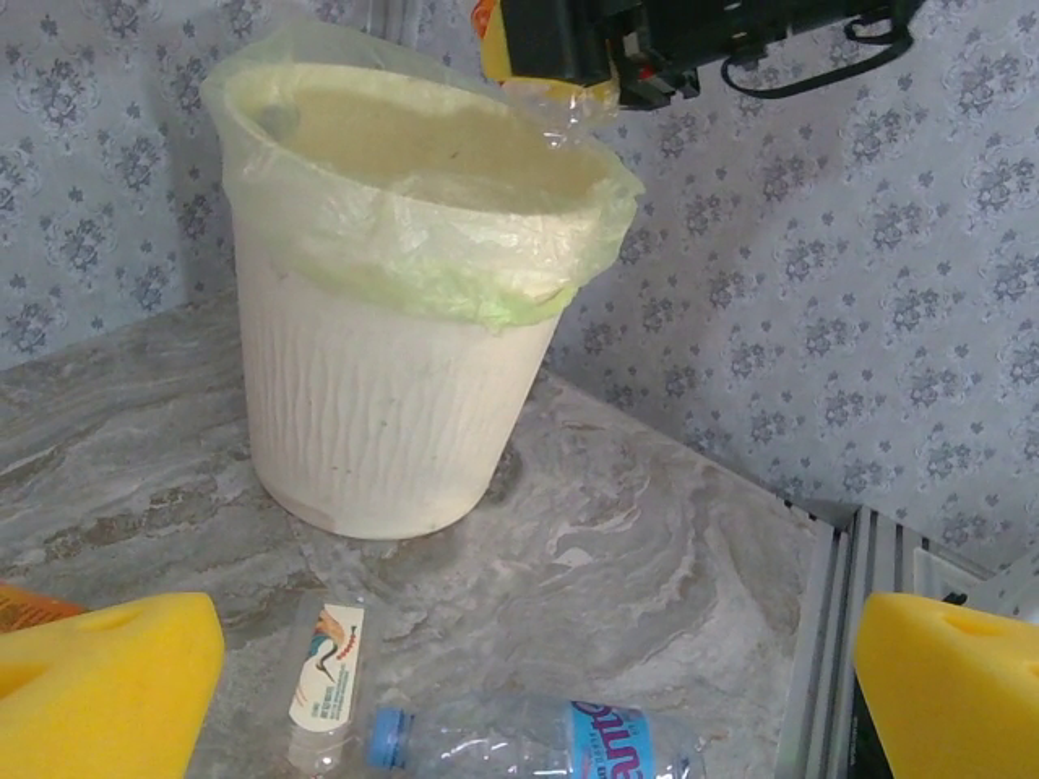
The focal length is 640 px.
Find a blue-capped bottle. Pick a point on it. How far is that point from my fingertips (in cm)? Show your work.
Where the fingertips would meet: at (536, 630), depth ~ 9.3 cm
Blue-capped bottle: at (474, 737), depth ~ 37.3 cm
Forward = object depth - fingertip depth = 37.3 - 9.3 = 28.0 cm
Right of the fingertips ~ -3.2 cm
Down from the fingertips ~ 17.0 cm
Distance = sqrt(forward**2 + right**2 + down**2) = sqrt(28.0**2 + (-3.2)**2 + 17.0**2) = 32.9 cm
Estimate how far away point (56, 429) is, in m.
0.517
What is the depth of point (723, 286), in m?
0.710
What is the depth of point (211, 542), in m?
0.475
